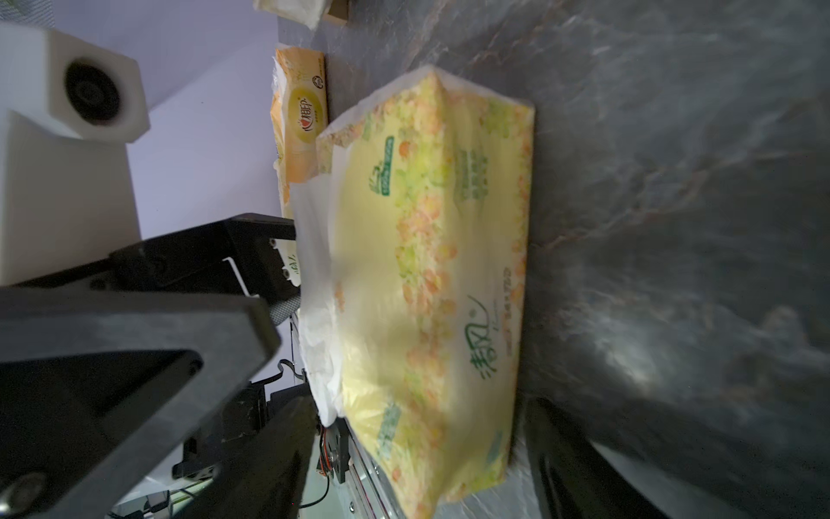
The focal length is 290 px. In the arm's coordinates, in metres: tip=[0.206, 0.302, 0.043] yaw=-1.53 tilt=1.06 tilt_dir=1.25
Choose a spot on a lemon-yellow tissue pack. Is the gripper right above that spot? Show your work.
Lemon-yellow tissue pack: at (425, 155)
Going straight down, the gripper lands at: (418, 418)
Offset right in the image ≈ 0.008 m
Offset up in the image ≈ 0.076 m
Image right, in the arm's axes = (cos(yaw), sin(yaw)) = (cos(-1.53), sin(-1.53)) = (0.041, -0.999)
Image up, in the arm's axes = (-sin(yaw), cos(yaw)) = (0.999, 0.041)
Move = offset right · image right + offset up · image up = 0.008 · (0.041, -0.999) + 0.076 · (0.999, 0.041) = (0.076, -0.005) m
Goal = tip + move = (0.206, 0.302) + (0.076, -0.005) = (0.282, 0.297) m
Length of the move = √(0.076² + (-0.005)²) = 0.076 m
Lined up (within 0.02 m)? 0.076 ≥ 0.02, so no
